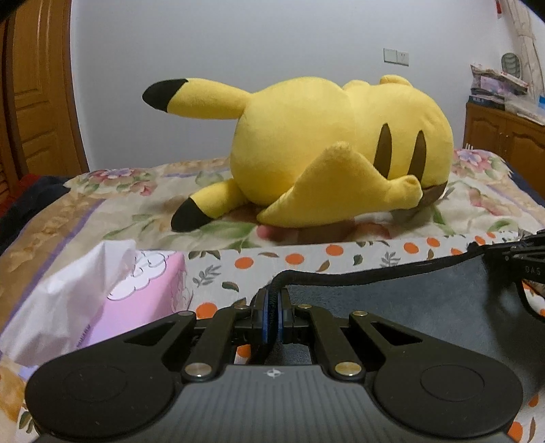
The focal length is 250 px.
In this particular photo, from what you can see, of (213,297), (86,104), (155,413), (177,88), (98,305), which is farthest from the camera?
(86,104)

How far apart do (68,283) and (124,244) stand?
0.076m

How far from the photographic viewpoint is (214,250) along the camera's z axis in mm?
308

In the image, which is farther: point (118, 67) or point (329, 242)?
point (118, 67)

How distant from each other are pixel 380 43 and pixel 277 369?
1.625 meters

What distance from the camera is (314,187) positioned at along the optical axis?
0.281 m

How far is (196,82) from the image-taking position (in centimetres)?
30.7

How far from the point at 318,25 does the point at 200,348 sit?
1.526 meters

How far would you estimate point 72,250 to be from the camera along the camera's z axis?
320 millimetres

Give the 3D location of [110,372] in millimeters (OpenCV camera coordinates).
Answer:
(-44, 36, 49)

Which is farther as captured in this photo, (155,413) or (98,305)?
(98,305)

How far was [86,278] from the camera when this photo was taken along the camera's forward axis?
0.122 meters

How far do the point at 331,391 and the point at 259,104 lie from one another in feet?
1.166

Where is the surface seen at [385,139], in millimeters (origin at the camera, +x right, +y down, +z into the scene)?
(163, -143, 330)

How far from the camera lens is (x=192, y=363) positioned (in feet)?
0.200

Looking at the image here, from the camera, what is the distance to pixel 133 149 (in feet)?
4.351

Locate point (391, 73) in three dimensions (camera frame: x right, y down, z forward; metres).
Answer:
(0.679, -0.953, 1.145)

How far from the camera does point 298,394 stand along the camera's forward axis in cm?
5.1

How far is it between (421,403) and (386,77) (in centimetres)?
52.0

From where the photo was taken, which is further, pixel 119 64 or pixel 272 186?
pixel 119 64

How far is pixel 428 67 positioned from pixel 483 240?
1.467 metres

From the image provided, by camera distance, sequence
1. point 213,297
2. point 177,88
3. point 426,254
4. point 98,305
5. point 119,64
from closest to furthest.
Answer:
point 98,305 → point 213,297 → point 426,254 → point 177,88 → point 119,64

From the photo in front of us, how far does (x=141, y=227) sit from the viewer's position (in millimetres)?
405
